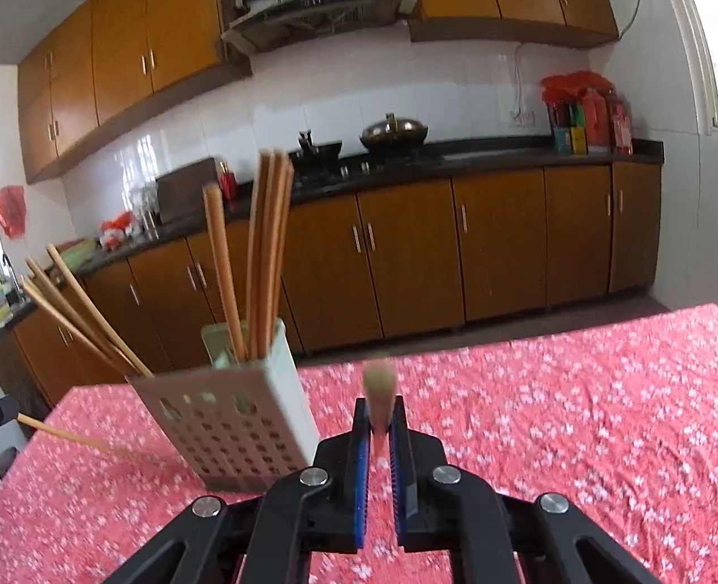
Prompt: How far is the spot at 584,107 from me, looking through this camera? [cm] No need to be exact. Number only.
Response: 137

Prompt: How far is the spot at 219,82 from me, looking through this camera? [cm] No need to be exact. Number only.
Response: 158

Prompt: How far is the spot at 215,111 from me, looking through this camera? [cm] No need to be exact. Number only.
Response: 174

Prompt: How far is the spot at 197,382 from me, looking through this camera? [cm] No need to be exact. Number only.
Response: 23

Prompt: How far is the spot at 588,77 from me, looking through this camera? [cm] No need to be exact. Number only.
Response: 140

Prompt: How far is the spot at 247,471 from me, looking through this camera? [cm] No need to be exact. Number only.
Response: 27

